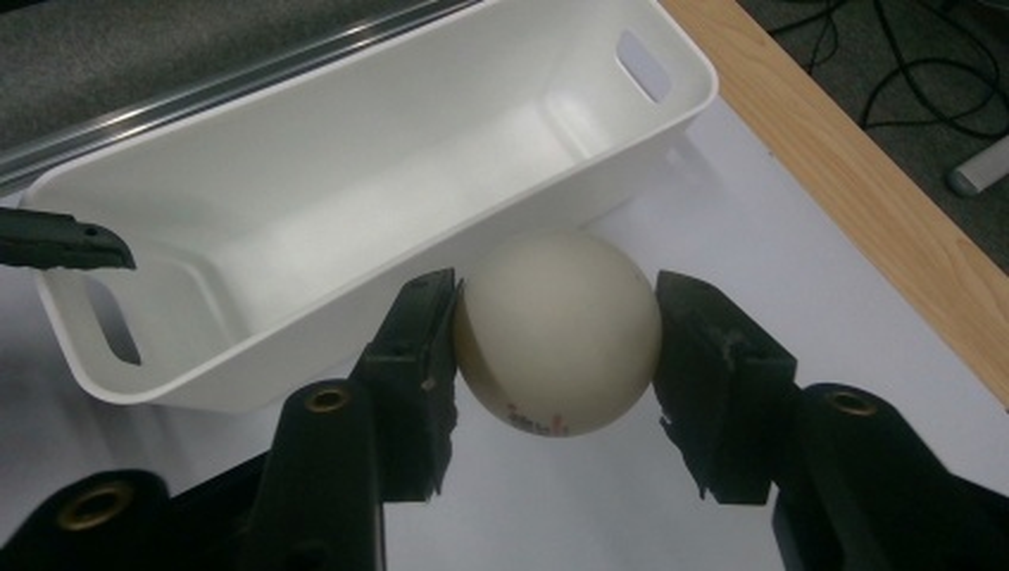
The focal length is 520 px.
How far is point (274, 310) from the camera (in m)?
0.273
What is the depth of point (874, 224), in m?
0.354
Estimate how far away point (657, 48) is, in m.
0.253
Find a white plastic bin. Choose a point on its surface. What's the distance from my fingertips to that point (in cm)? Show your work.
Where the fingertips would meet: at (544, 315), depth ≈ 11.2 cm
White plastic bin: at (358, 179), depth ≈ 29.3 cm
Forward = object depth - fingertip depth = 29.3 - 11.2 = 18.1 cm
Right of the fingertips ≈ -9.1 cm
Down from the fingertips ≈ -6.6 cm
Straight-line distance = √(forward² + right² + down²) = √(18.1² + (-9.1)² + (-6.6)²) = 21.3 cm
